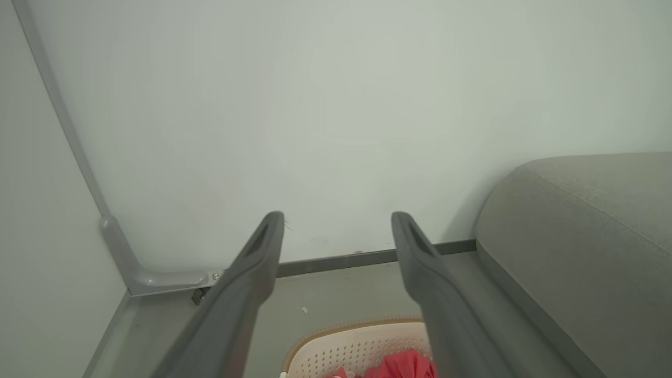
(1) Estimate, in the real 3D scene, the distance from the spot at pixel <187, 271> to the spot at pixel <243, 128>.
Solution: About 35.9 cm, straight-line.
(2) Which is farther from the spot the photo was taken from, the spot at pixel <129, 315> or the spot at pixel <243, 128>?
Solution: I think the spot at pixel <129, 315>.
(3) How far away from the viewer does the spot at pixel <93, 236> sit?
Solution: Roughly 47.5 cm from the viewpoint.
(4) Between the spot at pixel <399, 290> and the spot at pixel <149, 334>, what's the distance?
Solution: 57.2 cm or so.
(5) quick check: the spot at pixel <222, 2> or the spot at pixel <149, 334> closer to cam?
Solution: Should be the spot at pixel <222, 2>.
